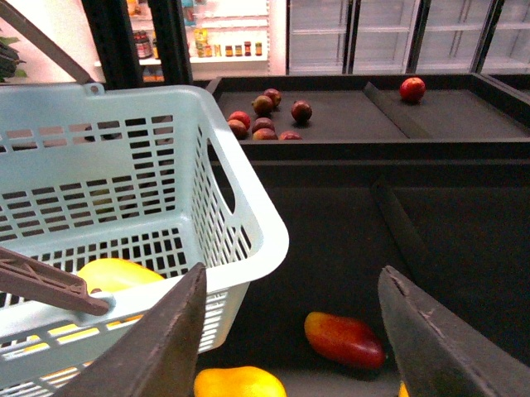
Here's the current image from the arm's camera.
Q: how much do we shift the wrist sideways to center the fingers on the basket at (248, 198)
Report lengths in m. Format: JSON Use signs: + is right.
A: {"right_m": -0.021}
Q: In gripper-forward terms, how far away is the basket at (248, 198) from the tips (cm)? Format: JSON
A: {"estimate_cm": 15.0}
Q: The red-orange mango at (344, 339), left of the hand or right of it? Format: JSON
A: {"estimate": "right"}
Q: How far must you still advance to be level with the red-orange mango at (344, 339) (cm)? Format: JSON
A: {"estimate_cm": 21.8}
